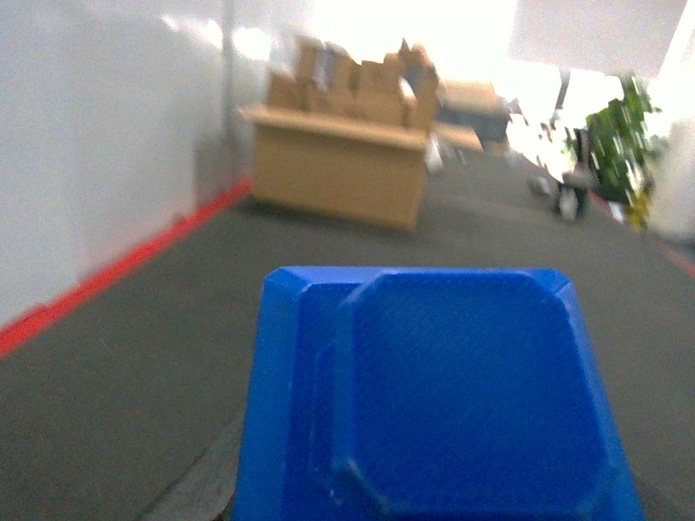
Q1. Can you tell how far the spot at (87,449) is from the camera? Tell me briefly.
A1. The spot at (87,449) has a depth from the camera of 44.4cm.

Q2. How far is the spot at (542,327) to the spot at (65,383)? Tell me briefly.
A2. As the crow flies, the spot at (542,327) to the spot at (65,383) is 60.8cm.

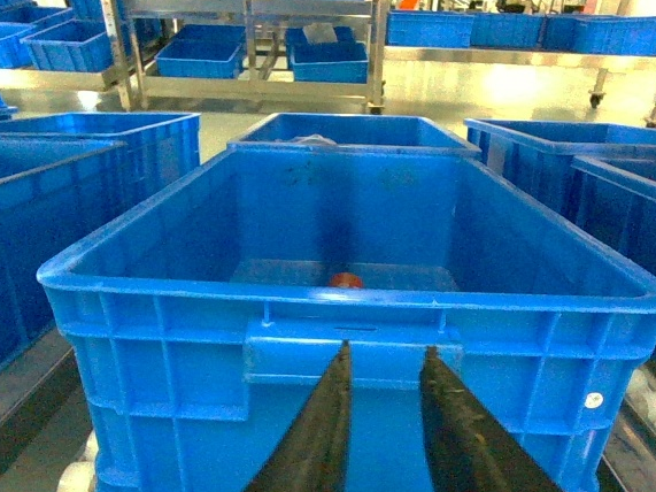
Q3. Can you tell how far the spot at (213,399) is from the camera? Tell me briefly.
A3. The spot at (213,399) has a depth from the camera of 24.2cm.

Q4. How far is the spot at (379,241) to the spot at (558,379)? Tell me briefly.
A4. As the crow flies, the spot at (379,241) to the spot at (558,379) is 41.9cm.

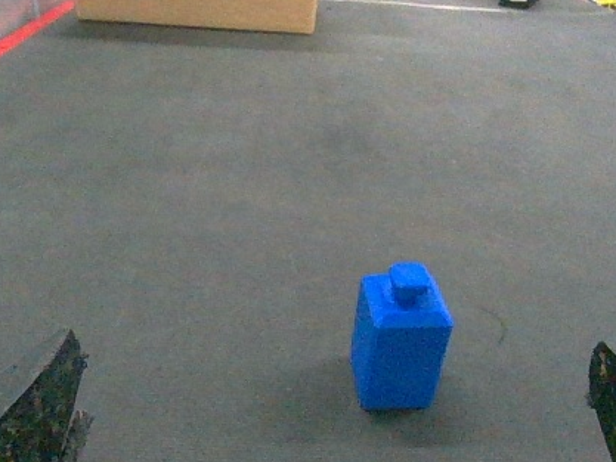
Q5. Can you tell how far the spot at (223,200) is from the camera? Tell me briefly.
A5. The spot at (223,200) has a depth from the camera of 57.3cm.

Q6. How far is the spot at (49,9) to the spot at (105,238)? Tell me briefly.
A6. As the crow flies, the spot at (49,9) to the spot at (105,238) is 94.0cm.

